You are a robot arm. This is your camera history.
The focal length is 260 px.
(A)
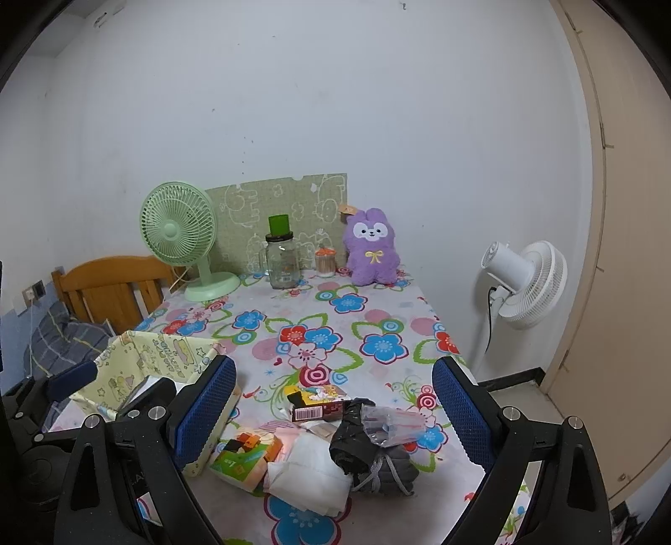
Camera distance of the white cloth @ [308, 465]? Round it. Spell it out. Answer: Twenty centimetres.
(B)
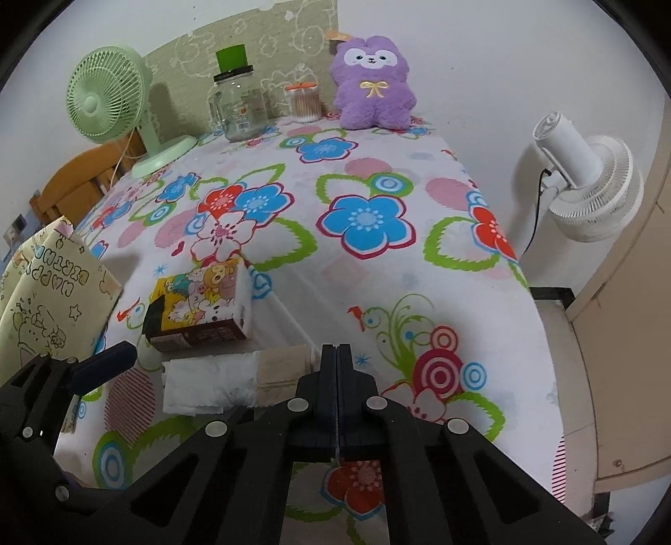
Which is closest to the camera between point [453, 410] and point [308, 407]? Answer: Point [308, 407].
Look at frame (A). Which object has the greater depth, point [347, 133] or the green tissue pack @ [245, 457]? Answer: Point [347, 133].
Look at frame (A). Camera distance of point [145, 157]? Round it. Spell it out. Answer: Sixty-three centimetres.
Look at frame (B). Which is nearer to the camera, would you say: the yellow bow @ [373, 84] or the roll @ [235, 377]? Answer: The roll.
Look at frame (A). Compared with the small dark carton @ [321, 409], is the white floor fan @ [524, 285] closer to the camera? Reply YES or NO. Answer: NO.
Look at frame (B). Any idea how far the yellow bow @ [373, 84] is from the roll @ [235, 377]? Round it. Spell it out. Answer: Forty-four centimetres.
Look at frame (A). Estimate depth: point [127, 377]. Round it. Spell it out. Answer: Thirty centimetres.
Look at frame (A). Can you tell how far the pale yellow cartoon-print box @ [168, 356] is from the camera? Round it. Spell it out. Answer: Thirty-two centimetres.
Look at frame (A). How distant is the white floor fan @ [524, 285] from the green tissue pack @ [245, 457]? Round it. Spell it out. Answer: Seventy-eight centimetres.
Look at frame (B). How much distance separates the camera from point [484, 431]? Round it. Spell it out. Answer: Ten centimetres.
